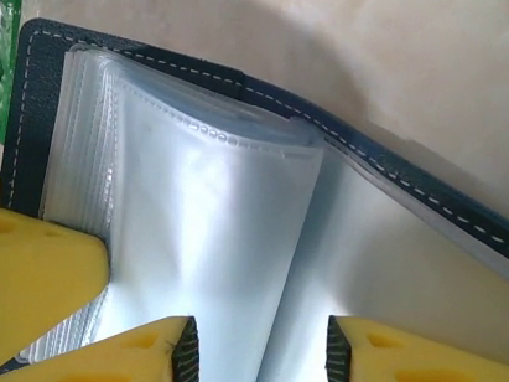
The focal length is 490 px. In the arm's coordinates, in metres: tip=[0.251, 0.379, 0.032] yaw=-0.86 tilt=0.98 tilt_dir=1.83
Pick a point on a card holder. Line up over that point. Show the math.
Card holder: at (398, 249)
Going straight down, the gripper lands at: (348, 312)
Offset right in the image ≈ 0.013 m
Offset up in the image ≈ 0.017 m
Image right, in the arm's axes = (cos(yaw), sin(yaw)) = (cos(-0.86), sin(-0.86)) = (0.652, -0.758)
Image up, in the arm's axes = (-sin(yaw), cos(yaw)) = (0.758, 0.652)
Move = offset right × image right + offset up × image up = 0.013 × (0.652, -0.758) + 0.017 × (0.758, 0.652) = (0.021, 0.001) m
New position = tip + move = (0.251, 0.379) + (0.021, 0.001) = (0.272, 0.380) m
Distance to move = √(0.021² + 0.001²) = 0.021 m
Already lined up (within 0.02 m)? 0.021 ≥ 0.02, so no
